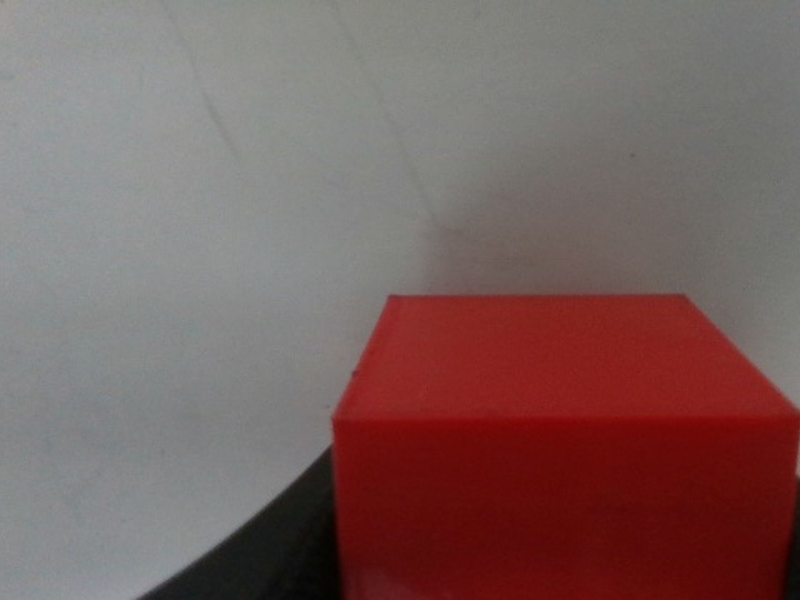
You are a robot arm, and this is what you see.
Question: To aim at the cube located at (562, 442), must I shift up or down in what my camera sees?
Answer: Up

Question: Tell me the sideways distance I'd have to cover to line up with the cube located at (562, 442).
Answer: 0.1 centimeters right

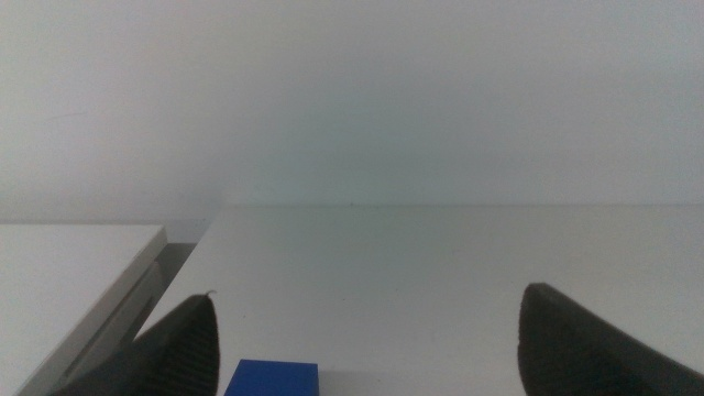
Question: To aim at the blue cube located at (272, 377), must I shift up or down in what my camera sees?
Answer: Down

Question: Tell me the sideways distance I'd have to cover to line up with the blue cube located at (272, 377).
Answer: 5.3 centimeters left

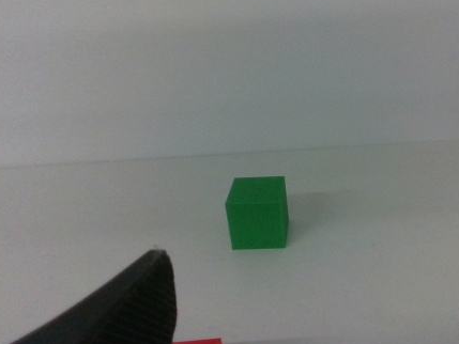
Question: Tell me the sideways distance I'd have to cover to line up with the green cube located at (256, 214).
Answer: 4.1 centimeters left

